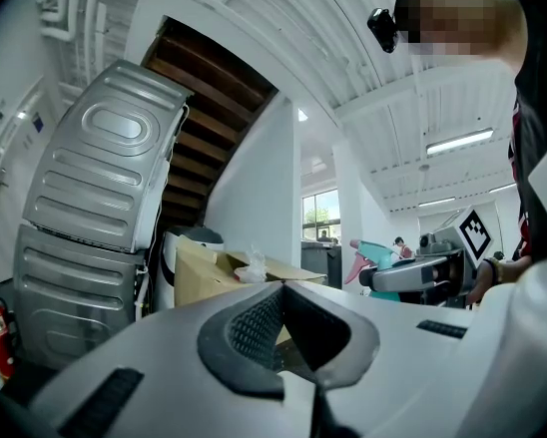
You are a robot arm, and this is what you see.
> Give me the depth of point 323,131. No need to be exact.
161cm
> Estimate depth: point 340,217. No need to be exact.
160cm
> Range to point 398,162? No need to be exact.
229cm
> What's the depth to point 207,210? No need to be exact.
230cm
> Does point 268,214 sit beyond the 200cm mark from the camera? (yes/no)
no
